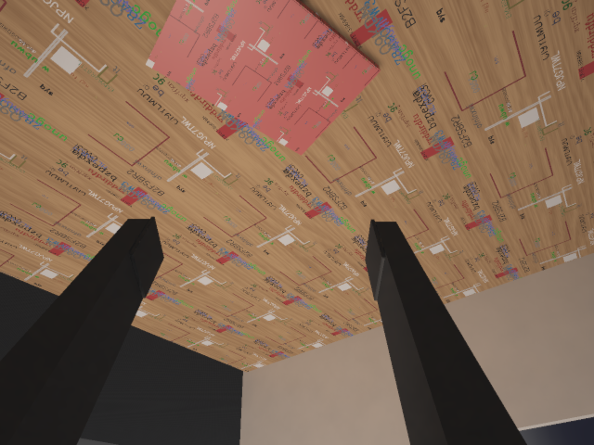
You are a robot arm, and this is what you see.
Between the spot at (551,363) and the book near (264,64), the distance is 0.618 m.
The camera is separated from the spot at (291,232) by 0.563 m.
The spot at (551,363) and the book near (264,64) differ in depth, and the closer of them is the book near (264,64).
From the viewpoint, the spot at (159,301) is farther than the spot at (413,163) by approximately 0.213 m.
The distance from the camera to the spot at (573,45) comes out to 0.374 m.
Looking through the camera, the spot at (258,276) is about 0.646 m away.
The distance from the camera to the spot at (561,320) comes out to 0.620 m.
